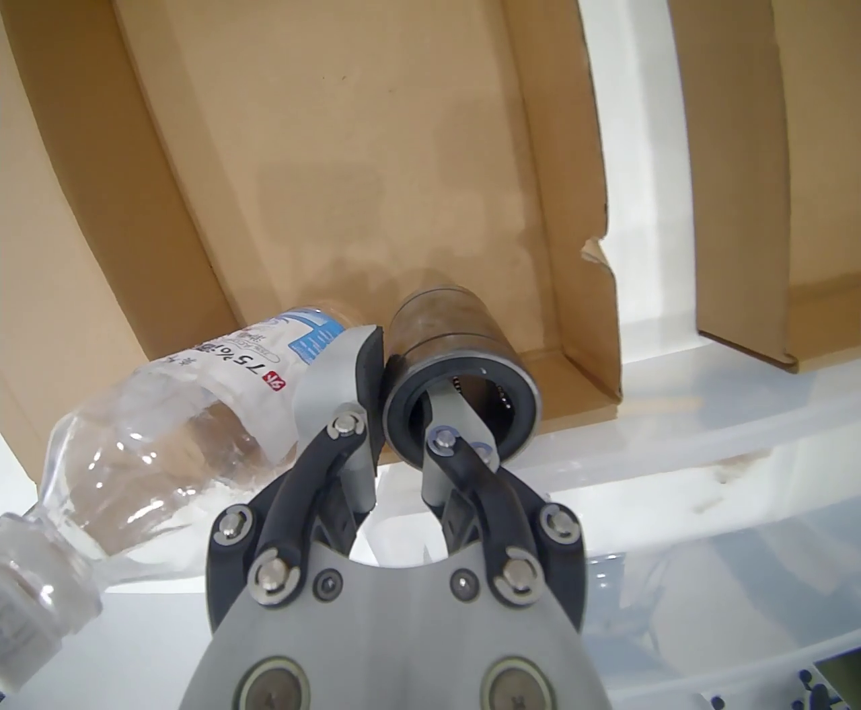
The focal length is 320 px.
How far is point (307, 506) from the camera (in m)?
0.07
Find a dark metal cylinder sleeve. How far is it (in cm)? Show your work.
Location: (440, 333)
Edges: (384, 380), (525, 368)
Apparent size = √((525 − 384)² + (380 − 368)²) = 142 px
True size ≈ 5.1 cm
Distance = focal length × true size / apparent size = 320 × 5.1 / 142 = 11.5 cm
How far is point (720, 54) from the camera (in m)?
0.12
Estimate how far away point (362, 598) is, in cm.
5.7
